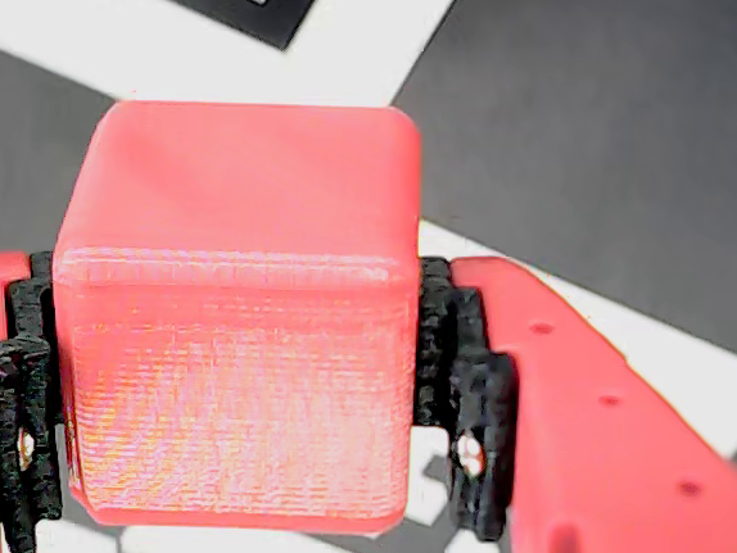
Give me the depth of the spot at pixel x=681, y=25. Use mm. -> ~184 mm
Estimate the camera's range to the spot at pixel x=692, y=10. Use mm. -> ~183 mm
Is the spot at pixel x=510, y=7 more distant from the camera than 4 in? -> yep
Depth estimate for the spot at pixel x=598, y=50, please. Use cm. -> ~18.8 cm
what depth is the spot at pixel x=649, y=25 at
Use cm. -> ~18.5 cm
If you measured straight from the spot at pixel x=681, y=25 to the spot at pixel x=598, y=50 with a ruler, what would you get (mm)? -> ~20 mm
